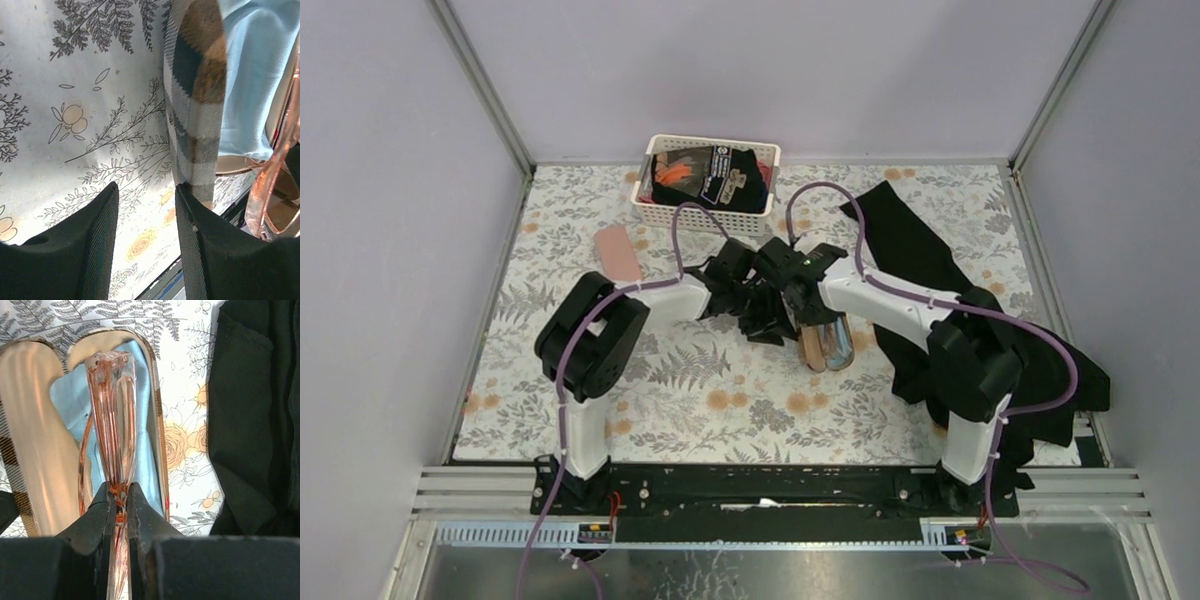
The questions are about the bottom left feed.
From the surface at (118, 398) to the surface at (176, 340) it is 11.4 cm.
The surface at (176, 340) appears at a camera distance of 21.0 cm.
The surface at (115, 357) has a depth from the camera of 11.4 cm.
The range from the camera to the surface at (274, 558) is 3.3 cm.
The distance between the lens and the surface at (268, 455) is 27.0 cm.
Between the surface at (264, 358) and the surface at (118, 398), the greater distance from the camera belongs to the surface at (264, 358).
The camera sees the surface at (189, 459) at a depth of 25.2 cm.
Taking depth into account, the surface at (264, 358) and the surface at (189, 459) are 10.1 cm apart.
